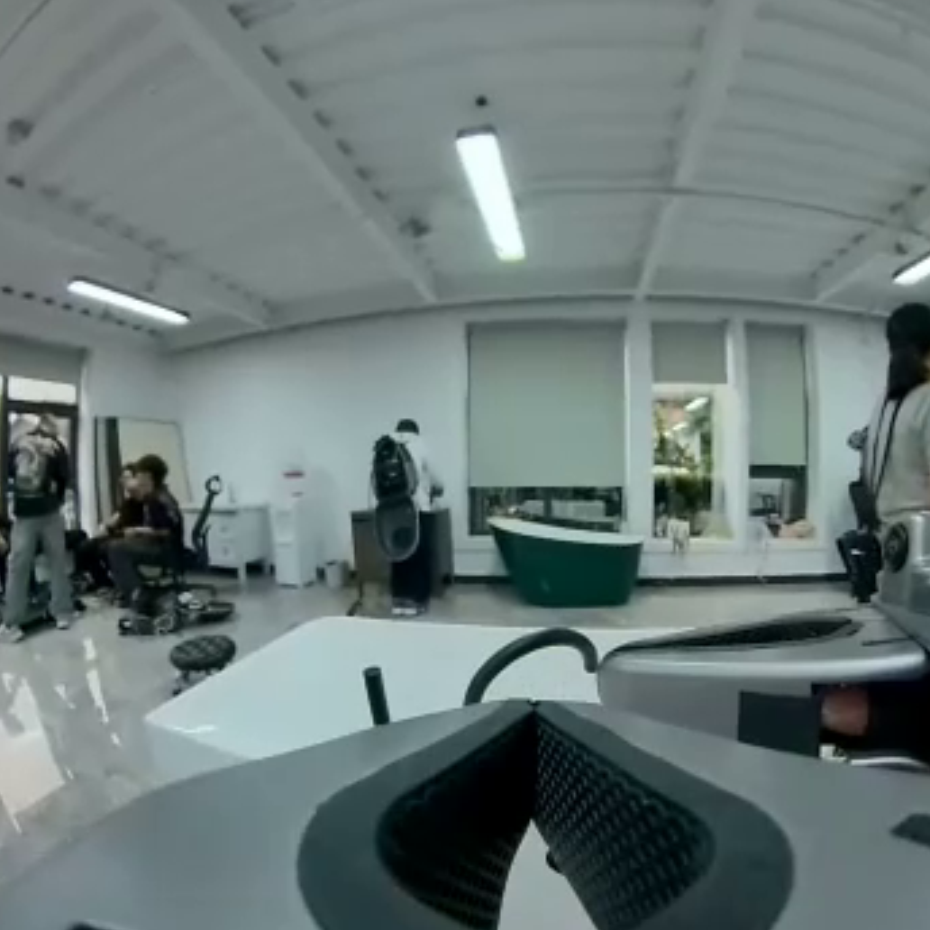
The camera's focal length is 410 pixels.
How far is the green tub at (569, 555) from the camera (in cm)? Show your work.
Real size ≈ 109.4 cm
Edges: (501, 558), (637, 577)
Size in the image = √((637 − 501)² + (577 − 558)²) = 137 px
Distance from the camera = focal length × real size / size in the image = 410 × 109.4 / 137 = 327.4 cm
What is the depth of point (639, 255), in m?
3.16
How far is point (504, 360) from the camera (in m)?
3.90
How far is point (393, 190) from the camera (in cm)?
221.5
